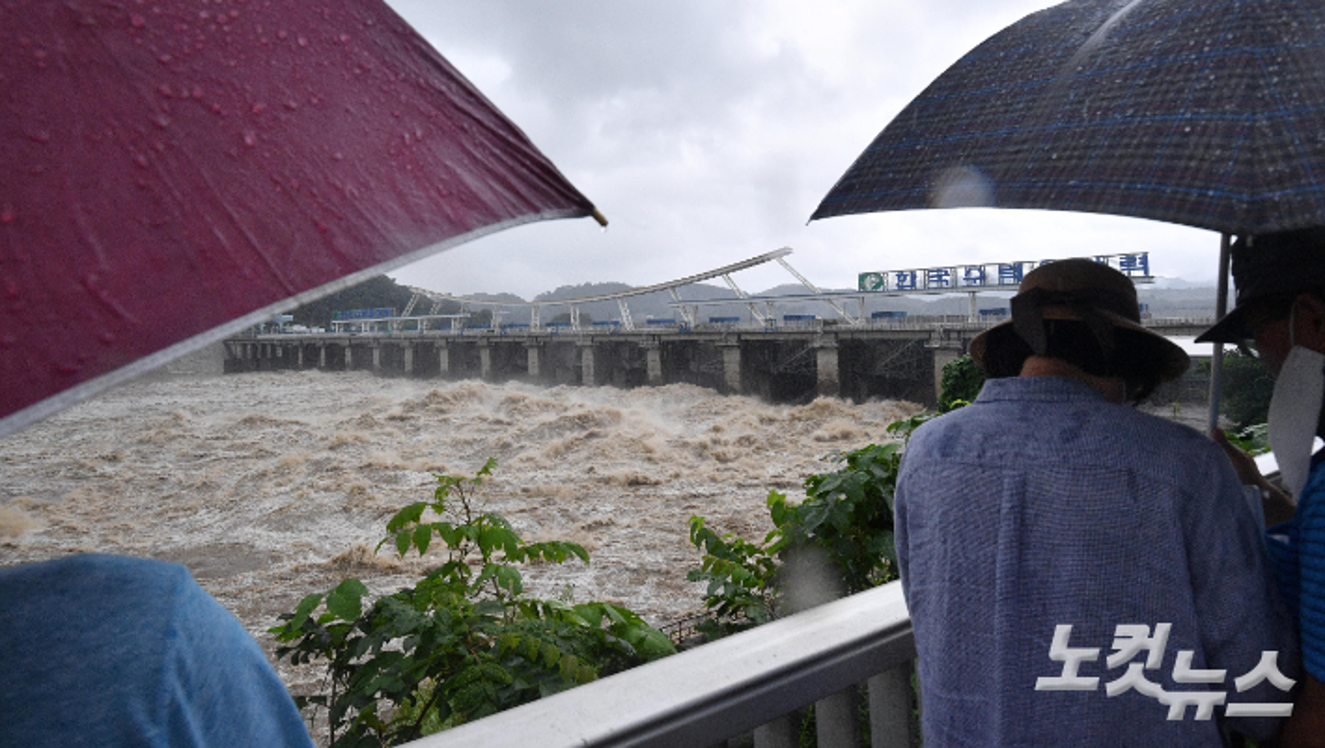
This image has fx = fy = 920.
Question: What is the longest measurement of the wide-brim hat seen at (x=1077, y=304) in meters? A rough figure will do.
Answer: 0.4 m

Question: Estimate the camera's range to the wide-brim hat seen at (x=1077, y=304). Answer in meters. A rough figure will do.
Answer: 1.5 m

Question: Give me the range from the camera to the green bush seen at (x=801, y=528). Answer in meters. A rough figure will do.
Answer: 2.9 m

